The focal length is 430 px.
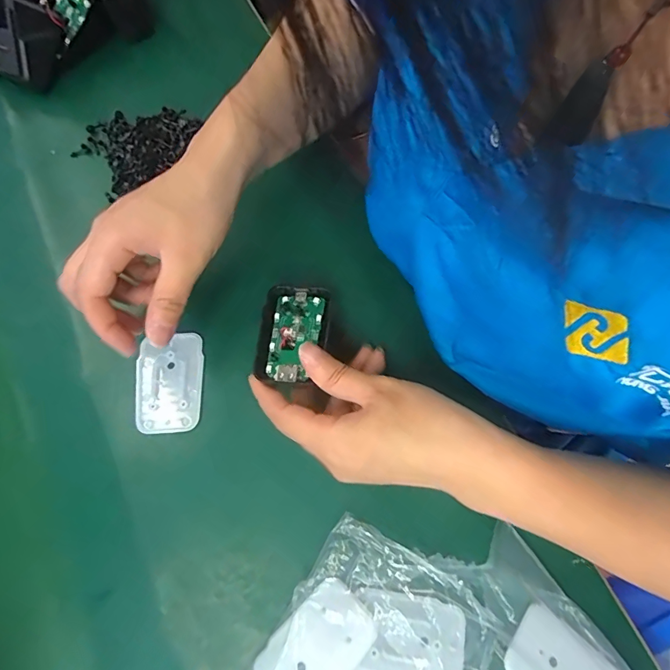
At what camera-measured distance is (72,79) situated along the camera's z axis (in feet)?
1.255

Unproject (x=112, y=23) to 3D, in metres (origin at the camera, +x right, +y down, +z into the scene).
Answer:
(-0.200, -0.280, 0.385)

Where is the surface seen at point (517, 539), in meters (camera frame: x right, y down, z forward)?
(0.109, 0.122, 0.253)

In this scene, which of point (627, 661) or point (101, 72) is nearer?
point (627, 661)

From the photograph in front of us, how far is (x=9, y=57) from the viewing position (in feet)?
1.163

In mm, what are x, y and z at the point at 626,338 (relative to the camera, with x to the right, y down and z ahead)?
(112, 1, 162)

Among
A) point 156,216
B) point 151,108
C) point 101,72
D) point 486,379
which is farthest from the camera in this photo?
point 151,108

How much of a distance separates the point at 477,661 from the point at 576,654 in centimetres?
5.8

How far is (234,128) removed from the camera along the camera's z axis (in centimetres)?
25.3

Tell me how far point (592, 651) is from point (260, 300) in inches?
11.94

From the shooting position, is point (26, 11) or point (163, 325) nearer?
point (163, 325)

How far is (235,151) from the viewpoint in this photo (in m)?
0.251

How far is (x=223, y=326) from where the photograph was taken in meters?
0.317

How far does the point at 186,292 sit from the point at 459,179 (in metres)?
0.165

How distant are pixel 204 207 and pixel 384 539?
0.224m

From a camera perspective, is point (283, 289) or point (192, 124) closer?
point (283, 289)

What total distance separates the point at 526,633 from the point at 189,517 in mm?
215

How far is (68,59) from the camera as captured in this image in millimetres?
379

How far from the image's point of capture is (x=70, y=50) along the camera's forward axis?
0.375 metres

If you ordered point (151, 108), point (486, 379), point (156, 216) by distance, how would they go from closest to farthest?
1. point (156, 216)
2. point (486, 379)
3. point (151, 108)

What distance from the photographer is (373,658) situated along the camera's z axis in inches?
9.59

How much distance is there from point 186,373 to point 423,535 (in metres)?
0.198

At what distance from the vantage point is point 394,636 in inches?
9.61
